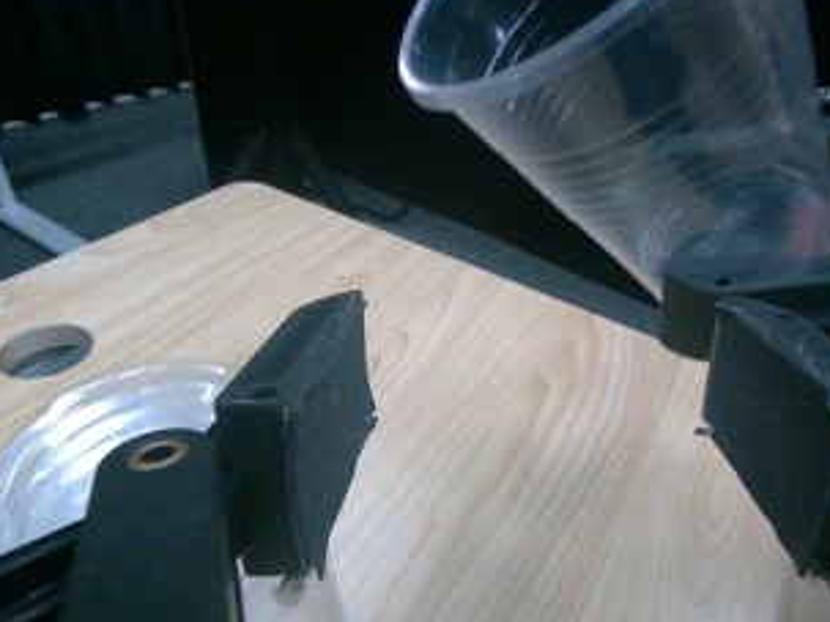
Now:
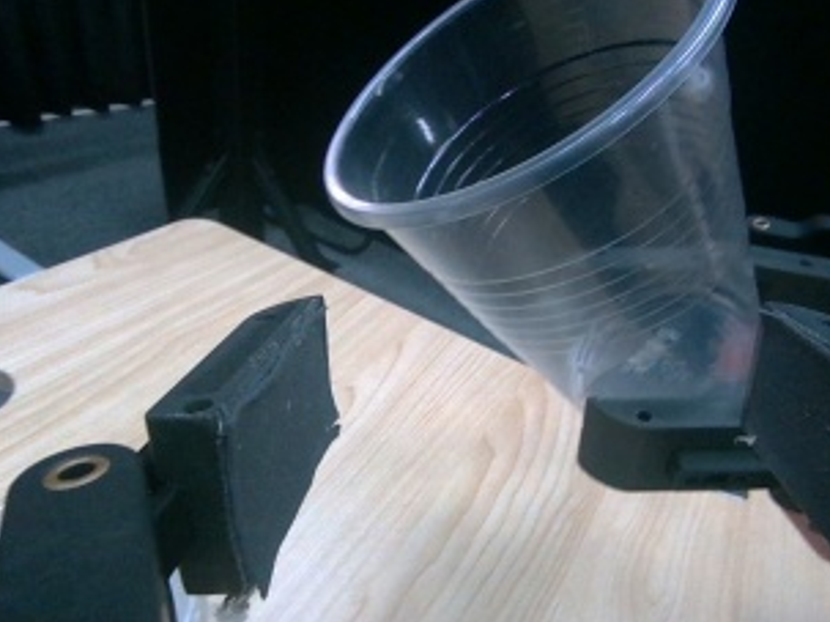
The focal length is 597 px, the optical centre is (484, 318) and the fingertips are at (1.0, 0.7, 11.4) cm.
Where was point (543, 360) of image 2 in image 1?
[613, 235]
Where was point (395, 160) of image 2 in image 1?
[464, 49]
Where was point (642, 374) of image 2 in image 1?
[715, 244]
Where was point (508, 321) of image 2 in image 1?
[577, 197]
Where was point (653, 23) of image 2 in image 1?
out of view
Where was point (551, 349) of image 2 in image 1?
[621, 223]
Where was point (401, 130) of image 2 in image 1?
[466, 25]
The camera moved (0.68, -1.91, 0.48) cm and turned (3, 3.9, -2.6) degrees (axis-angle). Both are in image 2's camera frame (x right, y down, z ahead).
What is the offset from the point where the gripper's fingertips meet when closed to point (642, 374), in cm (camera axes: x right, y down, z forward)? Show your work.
Match in image 1: (715, 244)
Lens distortion: small
Corrected for the turn = (715, 244) rotated by (-3, -3.9, 2.6) degrees = (671, 286)
Disparity in y = 286 - 374 = -88 px
Pixels from centre = 286 - 318 = -32 px
Depth = (focal length * move down - pixels from centre * move ahead) / disparity = (597 * (-1.91) - (-32) * 0.48) / (-88) = (-1140.27 - (-15.36)) / (-88) = -1124.91 / (-88) = 12.8 cm
Right of the camera = (x - centre x) * depth / focal length = (642 - 484) * 12.8 / 597 = 3.4 cm
Down from the camera = (y - centre y) * depth / focal length = (374 - 318) * 12.8 / 597 = 1.2 cm
Offset = (right, down, depth) - fingertips = (3.4, 1.2, 12.8) - (1.0, 0.7, 11.4) = (2.4, 0.5, 1.4) cm
Is that point where the fingertips would close? maybe
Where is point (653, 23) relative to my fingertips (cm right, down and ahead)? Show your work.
Match in image 1: out of view, so can't triangulate
Depth by eye ≈ 10.9 cm
Right of the camera = (x - centre x) * depth / focal length = (653 - 484) * 10.9 / 597 = 3.1 cm
Down from the camera = (y - centre y) * depth / focal length = (23 - 318) * 10.9 / 597 = -5.4 cm
Offset = (right, down, depth) - fingertips = (3.1, -5.4, 10.9) - (1.0, 0.7, 11.4) = (2.1, -6.1, -0.5) cm
Is that point where the fingertips would close? no
